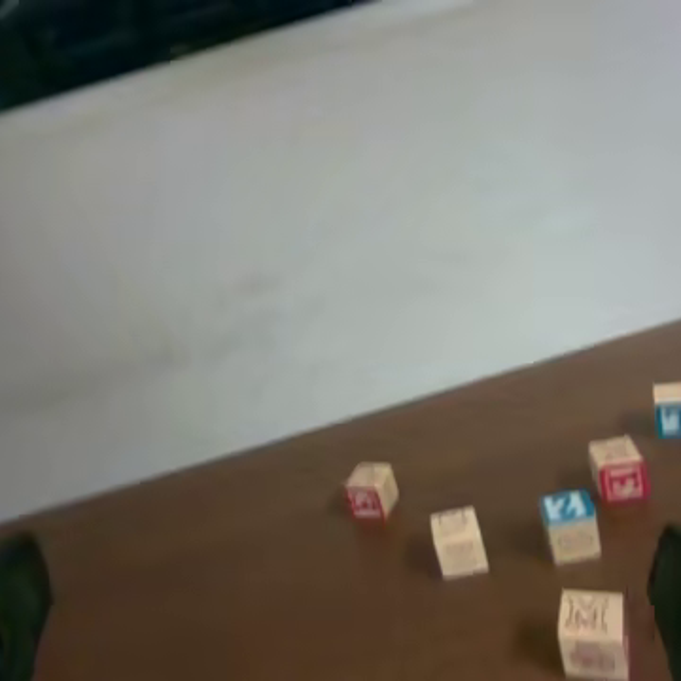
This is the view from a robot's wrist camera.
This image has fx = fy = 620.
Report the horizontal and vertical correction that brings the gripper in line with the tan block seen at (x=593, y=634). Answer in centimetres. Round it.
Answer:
right 12 centimeters; down 19 centimeters
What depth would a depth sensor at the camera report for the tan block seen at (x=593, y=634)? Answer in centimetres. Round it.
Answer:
about 30 centimeters
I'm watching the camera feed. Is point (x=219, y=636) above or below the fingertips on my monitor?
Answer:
below
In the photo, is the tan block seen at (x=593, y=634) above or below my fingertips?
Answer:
below
